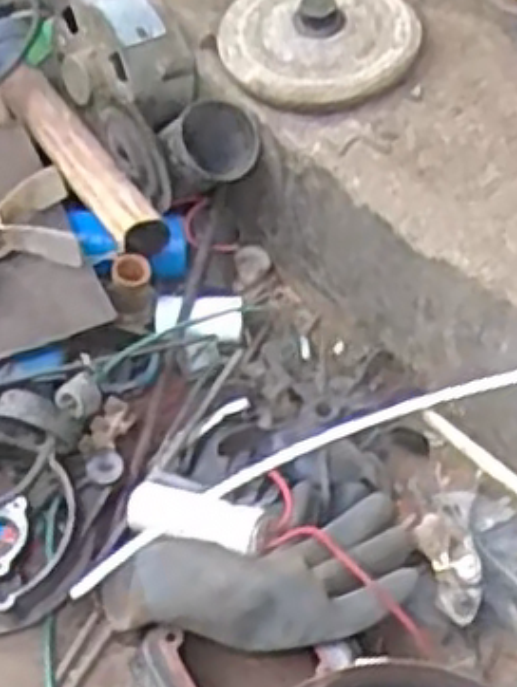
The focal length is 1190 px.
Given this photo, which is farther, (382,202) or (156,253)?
(156,253)

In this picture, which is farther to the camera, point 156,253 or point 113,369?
point 156,253

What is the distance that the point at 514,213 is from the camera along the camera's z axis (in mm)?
755

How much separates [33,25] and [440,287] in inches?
18.52

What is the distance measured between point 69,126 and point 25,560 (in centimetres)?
35.4

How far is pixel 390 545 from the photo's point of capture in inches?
29.19

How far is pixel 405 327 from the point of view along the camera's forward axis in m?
0.85

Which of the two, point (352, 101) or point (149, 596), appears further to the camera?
point (352, 101)

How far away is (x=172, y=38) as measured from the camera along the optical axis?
0.91 m

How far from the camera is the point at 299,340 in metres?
0.93

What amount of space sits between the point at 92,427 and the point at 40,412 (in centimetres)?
5.9

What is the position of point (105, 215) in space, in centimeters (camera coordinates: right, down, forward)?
(-11.5, -9.7, 91.2)

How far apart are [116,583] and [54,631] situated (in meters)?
0.08

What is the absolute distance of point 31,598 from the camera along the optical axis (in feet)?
2.50

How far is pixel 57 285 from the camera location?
2.807ft

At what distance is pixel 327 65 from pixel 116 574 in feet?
1.28

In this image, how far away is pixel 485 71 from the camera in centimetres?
85.4

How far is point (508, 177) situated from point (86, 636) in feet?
1.33

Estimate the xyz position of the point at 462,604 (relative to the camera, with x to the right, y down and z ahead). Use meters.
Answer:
(0.126, 0.162, 0.722)

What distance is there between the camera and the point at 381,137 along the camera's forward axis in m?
0.83

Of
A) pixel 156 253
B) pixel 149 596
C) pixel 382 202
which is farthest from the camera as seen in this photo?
pixel 156 253

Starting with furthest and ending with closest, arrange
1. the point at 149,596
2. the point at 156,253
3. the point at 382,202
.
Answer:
the point at 156,253, the point at 382,202, the point at 149,596

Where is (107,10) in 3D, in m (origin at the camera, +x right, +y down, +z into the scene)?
(-0.112, -0.250, 0.906)
